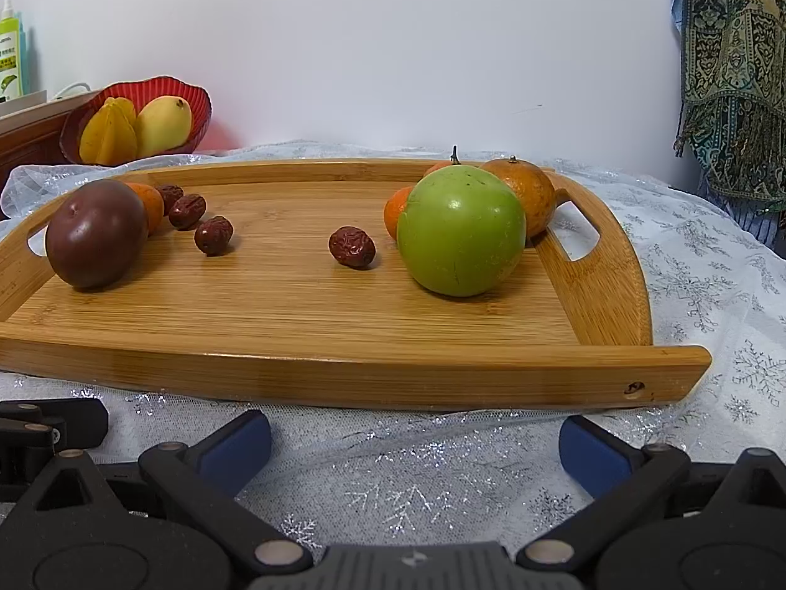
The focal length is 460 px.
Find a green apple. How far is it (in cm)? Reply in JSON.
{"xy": [461, 232], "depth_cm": 18.7}
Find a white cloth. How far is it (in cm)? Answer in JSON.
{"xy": [733, 316], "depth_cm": 22.6}
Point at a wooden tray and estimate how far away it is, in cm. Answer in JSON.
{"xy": [298, 360], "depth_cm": 14.6}
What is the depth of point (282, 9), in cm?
55.9
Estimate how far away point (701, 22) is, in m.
0.501
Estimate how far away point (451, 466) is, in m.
0.143
